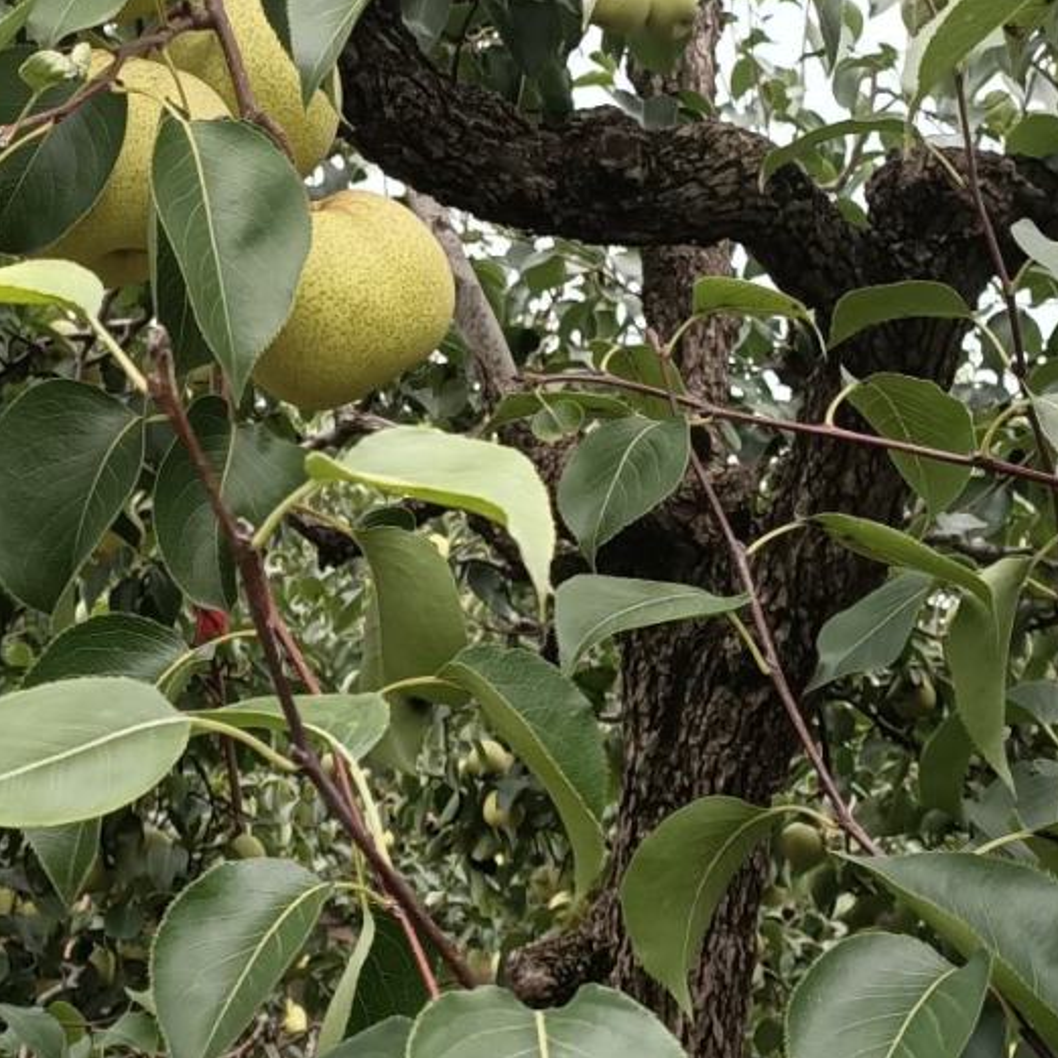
In the real scene, the thick tree limb at column 593, row 169 and the spot at column 488, row 157 are separated by 0.06 m, point to point.
The spot at column 904, row 1014 appears at a camera distance of 0.80 m.
The camera depth at the thick tree limb at column 593, row 169 is 1.49 m.
When the spot at column 1044, row 924 and the spot at column 526, row 183 are compared by distance to the camera, the closer is the spot at column 1044, row 924.
From the lens, the spot at column 488, row 157 is about 1.46 m away.
The distance separating the spot at column 1044, row 924 and the spot at column 526, row 183 is roughly 0.67 m.
